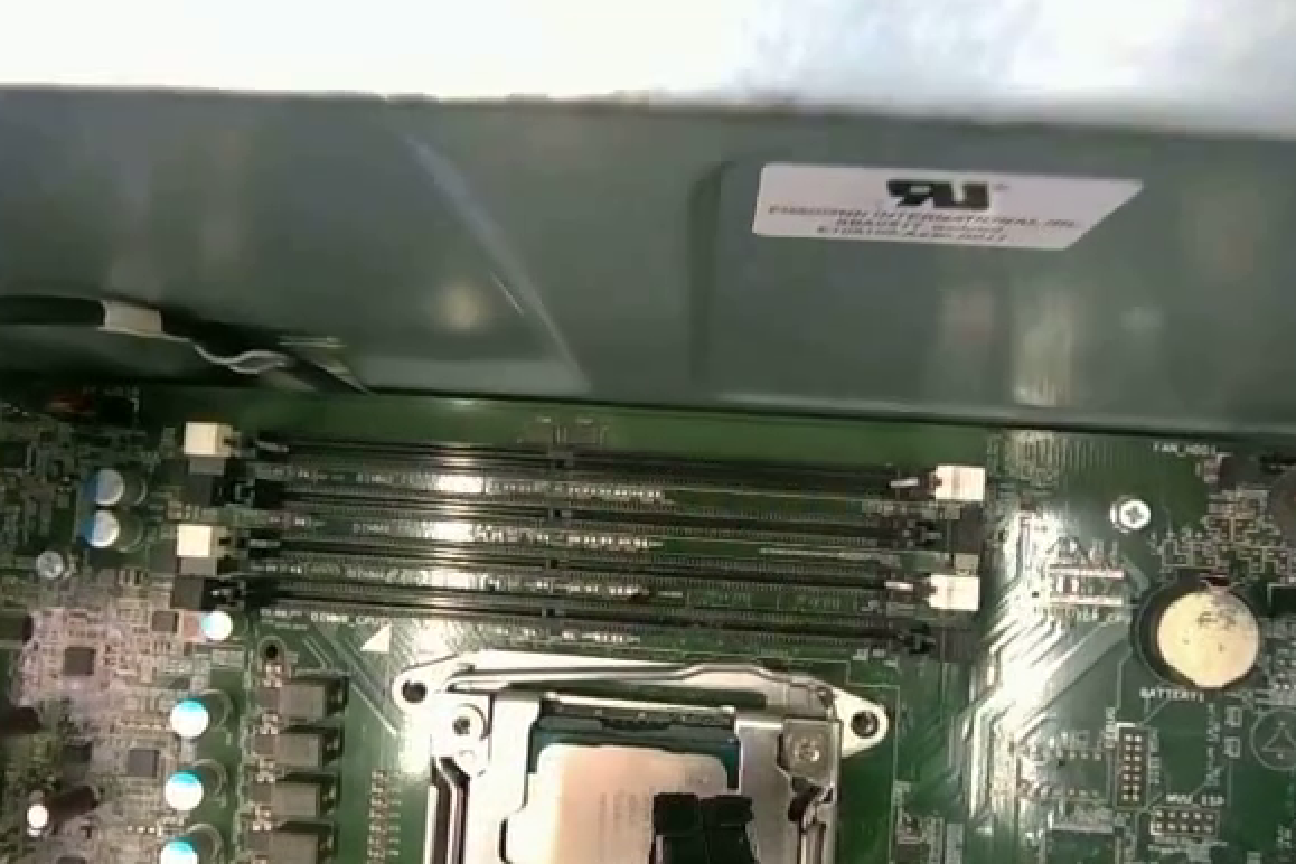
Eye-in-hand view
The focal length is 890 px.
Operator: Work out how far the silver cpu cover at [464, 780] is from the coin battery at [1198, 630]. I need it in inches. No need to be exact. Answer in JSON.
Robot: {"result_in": 6}
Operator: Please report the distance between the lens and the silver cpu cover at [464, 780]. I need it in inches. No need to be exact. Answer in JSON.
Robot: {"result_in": 7}
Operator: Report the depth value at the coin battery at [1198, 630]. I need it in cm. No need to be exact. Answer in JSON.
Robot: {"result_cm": 17}
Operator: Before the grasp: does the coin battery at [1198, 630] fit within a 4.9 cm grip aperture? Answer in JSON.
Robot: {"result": true}
